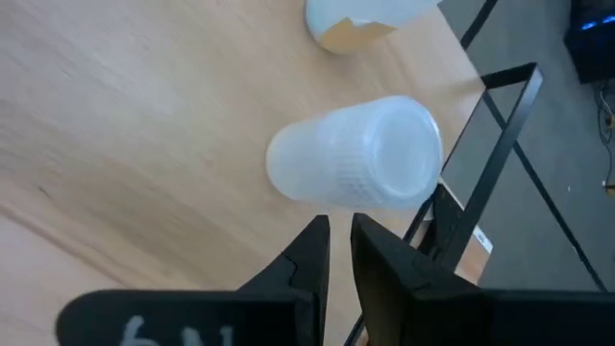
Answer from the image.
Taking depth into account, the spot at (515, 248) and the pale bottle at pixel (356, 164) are 207.6 centimeters apart.
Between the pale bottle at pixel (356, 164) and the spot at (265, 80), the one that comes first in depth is the pale bottle at pixel (356, 164).
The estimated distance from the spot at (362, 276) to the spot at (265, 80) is 8.6 centimeters.
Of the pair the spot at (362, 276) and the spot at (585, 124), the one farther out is the spot at (585, 124).
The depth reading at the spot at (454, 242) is 14.4 centimeters.
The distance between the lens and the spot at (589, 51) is 212.4 centimeters.
